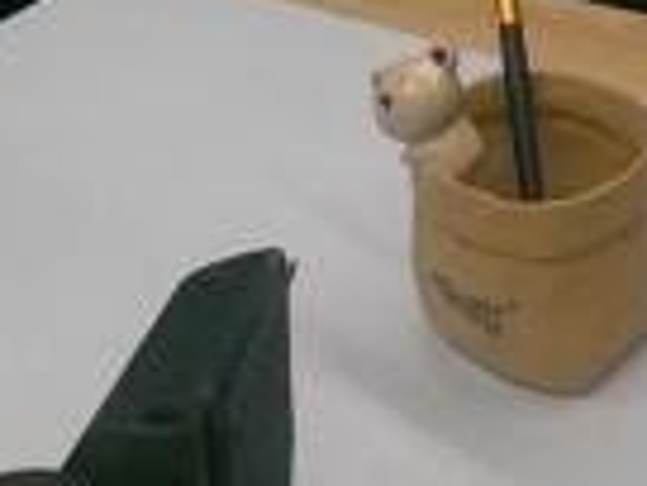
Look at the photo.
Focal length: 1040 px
viewer distance to the pot at (544, 235) = 11.2in.
nearest pick (point (373, 264), the brush at (506, 11)) = The brush at (506, 11).
point (630, 474) distance from lens = 11.7in.
closer one (point (392, 7), point (530, 464)) = Point (530, 464).
camera proximity point (644, 307) vs point (116, 78) = Point (644, 307).
lens-to-point (26, 240) distance = 18.4in.
